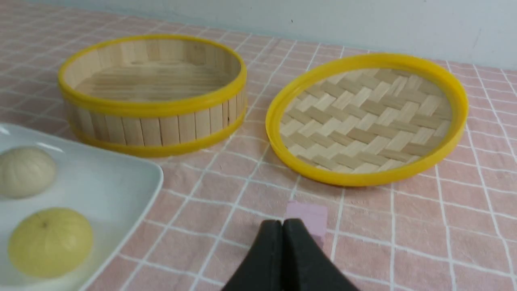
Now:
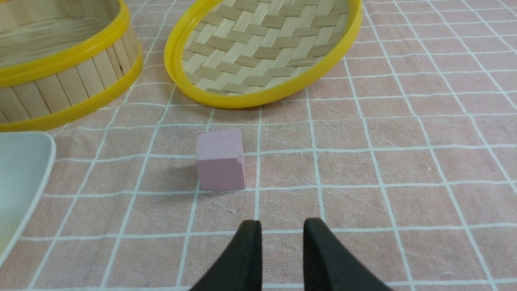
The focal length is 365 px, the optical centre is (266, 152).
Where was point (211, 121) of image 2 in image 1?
[296, 187]
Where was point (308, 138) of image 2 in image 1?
[388, 230]
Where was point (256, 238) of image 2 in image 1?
on the gripper
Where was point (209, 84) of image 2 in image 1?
[301, 151]
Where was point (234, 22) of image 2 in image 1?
[335, 98]
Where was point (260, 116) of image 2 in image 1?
[343, 195]
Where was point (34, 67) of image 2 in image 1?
[162, 106]
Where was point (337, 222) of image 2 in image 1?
out of view
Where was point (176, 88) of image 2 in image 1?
[270, 147]
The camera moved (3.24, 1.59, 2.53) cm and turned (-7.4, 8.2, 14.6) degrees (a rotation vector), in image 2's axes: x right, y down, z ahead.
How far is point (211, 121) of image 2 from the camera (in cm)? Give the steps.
In image 1: (296, 187)
Lens distortion: small
Without the rotation = (296, 187) rotated by (7.4, -8.2, -14.6) degrees = (246, 138)
Parallax in x = 246 - 211 = 35 px
Pixels from centre = 246 - 266 = -20 px
Depth = (focal length * move right - pixels from centre * move ahead) / parallax = (365 * 3.24 - (-20) * 2.53) / 35 = (1182.6 - (-50.6)) / 35 = 1233.2 / 35 = 35.2 cm
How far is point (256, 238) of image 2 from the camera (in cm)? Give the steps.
In image 1: it moves with the camera, so can't triangulate
Estimated depth: about 10.2 cm
